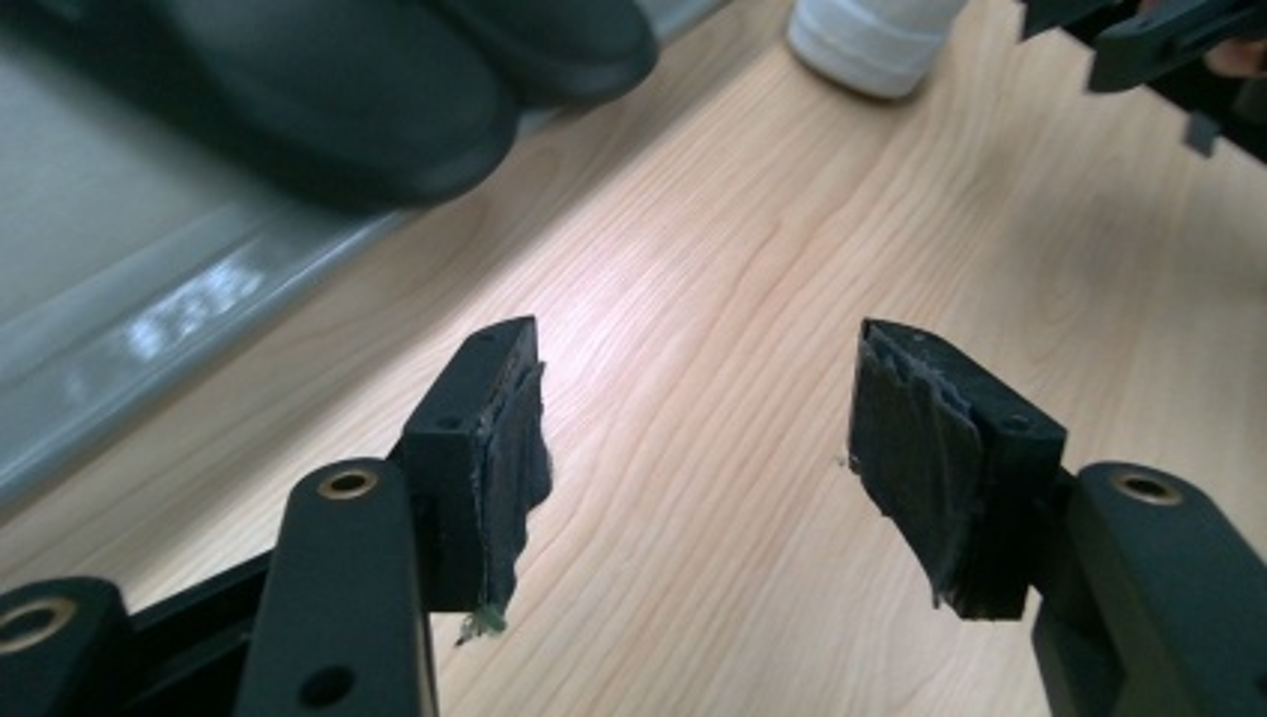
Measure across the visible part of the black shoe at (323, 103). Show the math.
Real size ≈ 11.8 cm
Endpoints: (159, 103), (515, 103)
Size in pixels = 515 − 159 = 356 px
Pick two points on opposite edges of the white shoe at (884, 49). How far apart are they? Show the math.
Real size ≈ 7.4 cm
Endpoints: (793, 49), (939, 49)
Size in pixels = 939 − 793 = 146 px
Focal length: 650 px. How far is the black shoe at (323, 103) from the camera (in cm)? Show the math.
Distance from the camera = focal length × real size ÷ size in pixels = 650 × 11.8 ÷ 356 = 21.5 cm
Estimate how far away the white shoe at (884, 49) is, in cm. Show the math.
Distance from the camera = focal length × real size ÷ size in pixels = 650 × 7.4 ÷ 146 = 32.9 cm
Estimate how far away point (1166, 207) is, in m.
0.387
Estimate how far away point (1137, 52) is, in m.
0.218
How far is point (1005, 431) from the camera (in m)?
0.071
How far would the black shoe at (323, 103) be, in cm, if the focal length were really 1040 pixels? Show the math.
Distance from the camera = focal length × real size ÷ size in pixels = 1040 × 11.8 ÷ 356 = 34.5 cm
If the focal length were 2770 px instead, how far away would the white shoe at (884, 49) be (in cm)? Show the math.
Distance from the camera = focal length × real size ÷ size in pixels = 2770 × 7.4 ÷ 146 = 140.4 cm
